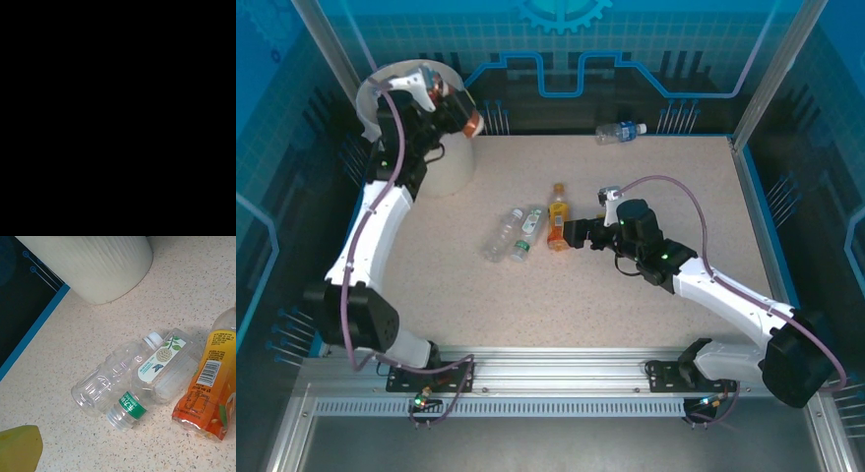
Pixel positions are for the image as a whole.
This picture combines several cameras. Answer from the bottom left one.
What forward distance along the tool axis separates the fingertips from the green-label bottle at <158, 371>? No need to be exact.
183 mm.
How far away from the fingertips is the orange bottle at <221, 379>? No need to be exact.
174 mm.
Check whether the end effector's approach axis comes within 40 mm of the green-label bottle at <158, 371>. True or false?
False.
